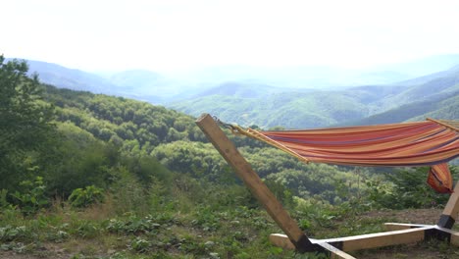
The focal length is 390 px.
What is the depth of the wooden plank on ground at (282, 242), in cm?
373.2
